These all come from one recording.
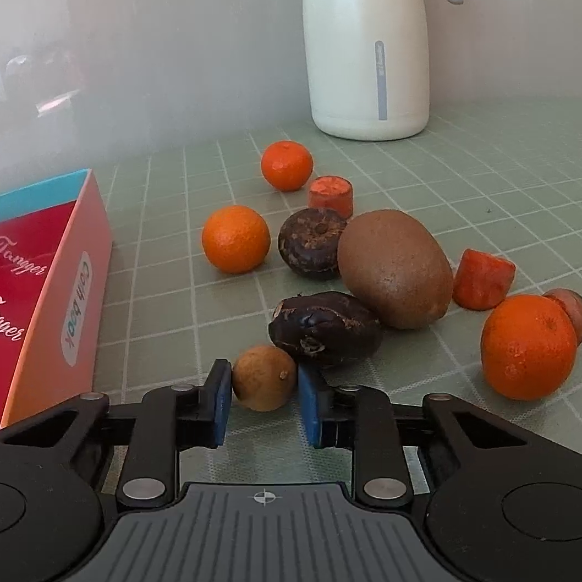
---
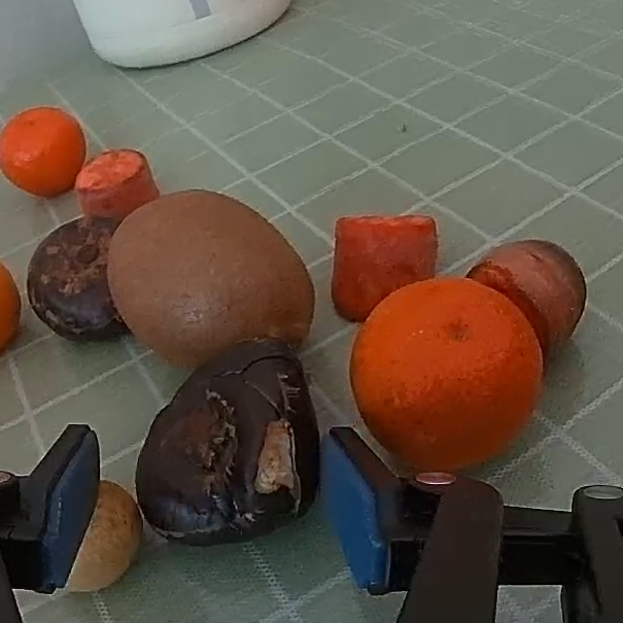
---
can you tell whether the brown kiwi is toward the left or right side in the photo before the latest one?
right

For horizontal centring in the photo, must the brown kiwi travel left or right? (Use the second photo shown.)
right

